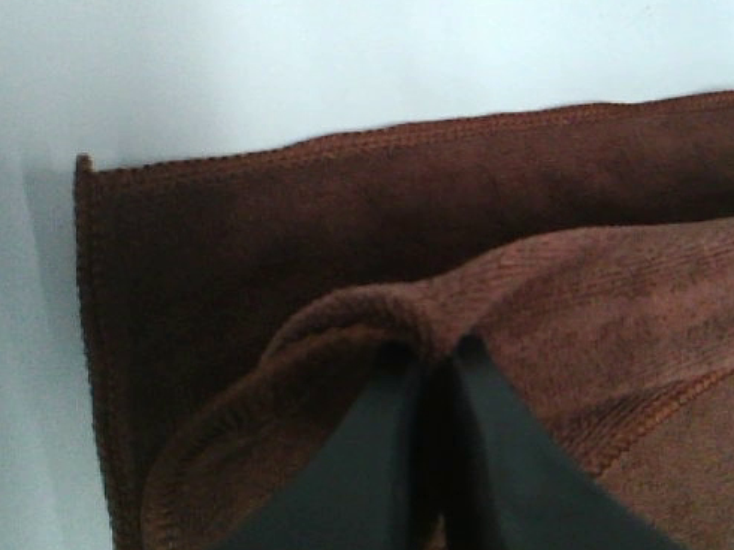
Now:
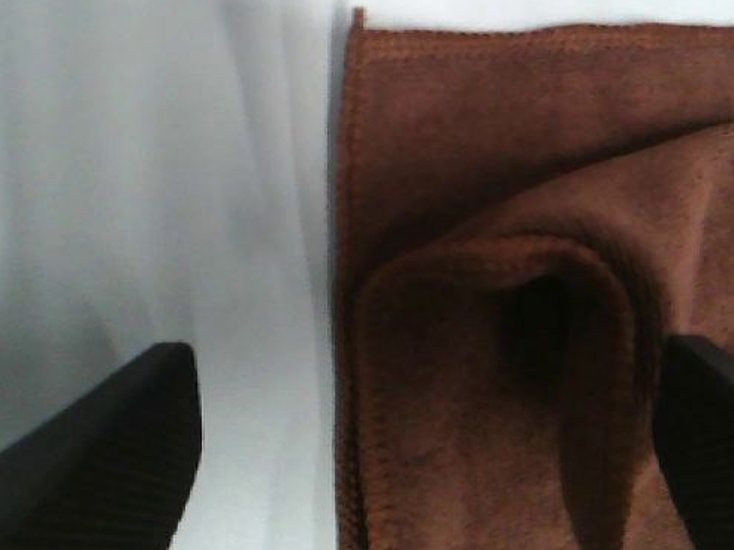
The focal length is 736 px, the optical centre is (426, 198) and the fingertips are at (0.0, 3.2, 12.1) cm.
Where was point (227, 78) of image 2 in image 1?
out of view
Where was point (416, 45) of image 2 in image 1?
[160, 177]
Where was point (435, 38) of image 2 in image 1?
[181, 167]
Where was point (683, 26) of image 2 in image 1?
[438, 121]
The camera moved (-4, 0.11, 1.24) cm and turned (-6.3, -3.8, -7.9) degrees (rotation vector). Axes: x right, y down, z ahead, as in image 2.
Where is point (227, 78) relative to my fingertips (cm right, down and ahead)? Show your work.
Match in image 1: out of view, so can't triangulate
Depth by eye ≈ 12.9 cm
Right of the camera = (x − centre x) × depth / focal length = (227 − 426) × 12.9 / 736 = -3.5 cm
Down from the camera = (y − centre y) × depth / focal length = (78 − 198) × 12.9 / 736 = -2.1 cm
Offset = (right, down, depth) − fingertips = (-3.5, -2.1, 12.9) − (0.0, 3.2, 12.1) = (-3.5, -5.3, 0.8) cm
Would the fingertips close on that exact spot? no
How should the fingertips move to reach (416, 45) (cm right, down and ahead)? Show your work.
Match in image 1: (160, 177)
Lens distortion: small
Without the rotation = (160, 177) rotated by (6.3, 3.8, 7.9) degrees = (222, 64)
Shift in x = 222 − 416 = -194 px
Pixels from centre = 222 − 426 = -204 px
Depth = (focal length × move right − pixels from centre × move ahead) / shift = (736 × (-4) − (-204) × 1.24) / (-194) = (-2944 − (-252.96)) / (-194) = -2691.04 / (-194) = 13.9 cm
Right of the camera = (x − centre x) × depth / focal length = (416 − 426) × 13.9 / 736 = -0.2 cm
Down from the camera = (y − centre y) × depth / focal length = (45 − 198) × 13.9 / 736 = -2.9 cm
Offset = (right, down, depth) − fingertips = (-0.2, -2.9, 13.9) − (0.0, 3.2, 12.1) = (-0.2, -6.1, 1.8) cm
Would the fingertips close on that exact spot? no
